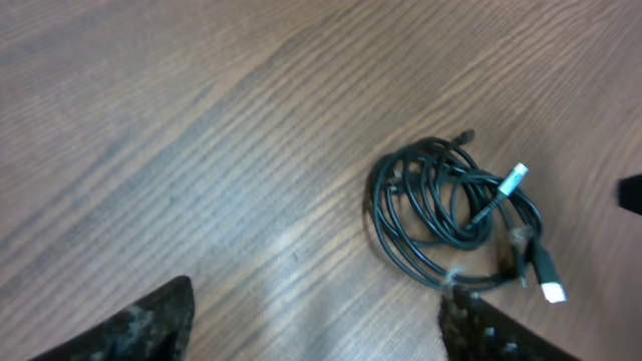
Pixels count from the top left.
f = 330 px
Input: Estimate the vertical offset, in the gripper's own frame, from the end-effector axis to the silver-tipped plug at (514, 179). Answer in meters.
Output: down by 0.041
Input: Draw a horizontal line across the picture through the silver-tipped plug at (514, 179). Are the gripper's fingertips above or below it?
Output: below
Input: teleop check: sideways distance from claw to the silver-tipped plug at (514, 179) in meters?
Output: right by 0.155
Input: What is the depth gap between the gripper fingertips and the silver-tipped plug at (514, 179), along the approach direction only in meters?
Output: 0.164
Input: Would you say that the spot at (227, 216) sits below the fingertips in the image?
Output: no
